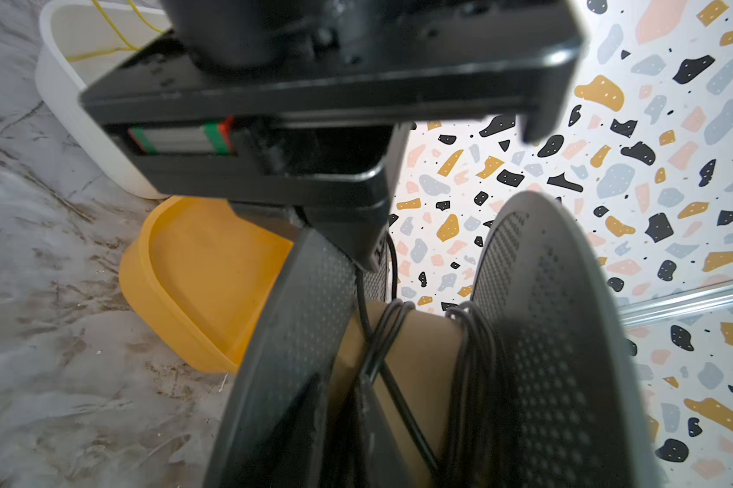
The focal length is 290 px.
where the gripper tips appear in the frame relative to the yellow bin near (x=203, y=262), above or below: below
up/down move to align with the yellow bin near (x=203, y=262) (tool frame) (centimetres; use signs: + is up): -8.8
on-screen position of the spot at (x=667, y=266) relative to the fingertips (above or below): above
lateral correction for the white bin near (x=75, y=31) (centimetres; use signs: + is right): -22.4
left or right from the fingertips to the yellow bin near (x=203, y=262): left
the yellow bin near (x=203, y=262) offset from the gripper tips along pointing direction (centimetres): 20.2
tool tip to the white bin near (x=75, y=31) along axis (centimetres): 23.7
